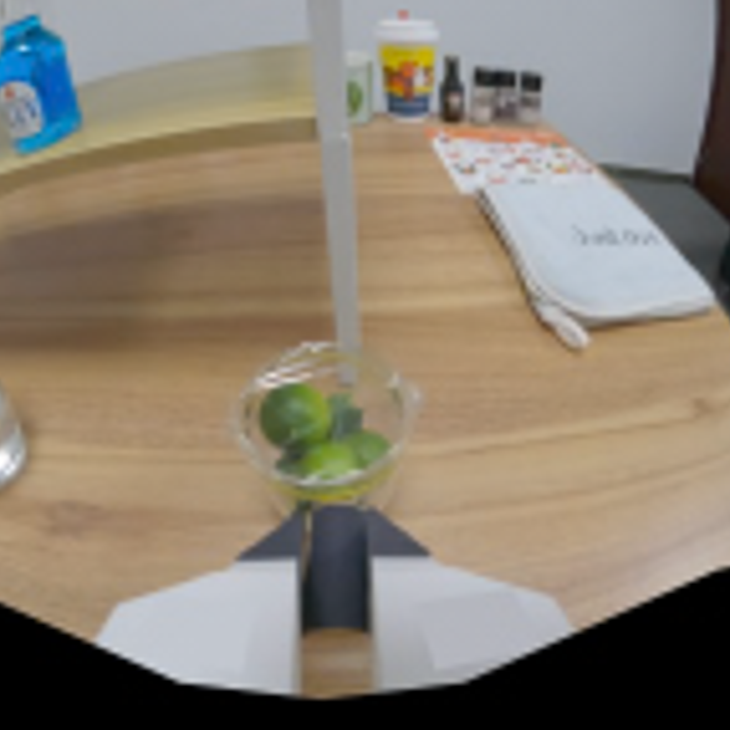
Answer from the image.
> If I'm looking through this camera, how far away is the blue bottle at x=33, y=84?
12.3 centimetres
> Say how much deeper the wooden table at x=594, y=441 sits than the pale vertical post at x=324, y=58.
10.9 centimetres
> Would you say point x=518, y=150 or the white folded cloth at x=594, y=247 is farther from the camera?
point x=518, y=150
> If you measured straight from the blue bottle at x=33, y=84 to the yellow-labelled container at x=410, y=68 with a ruler, what would you get?
48.9 centimetres
> Could you estimate how far the yellow-labelled container at x=410, y=68 is from the camera?
48.0 centimetres
> Point x=518, y=33 vs point x=227, y=227: how much deeper into the scene is the first?
111.8 centimetres
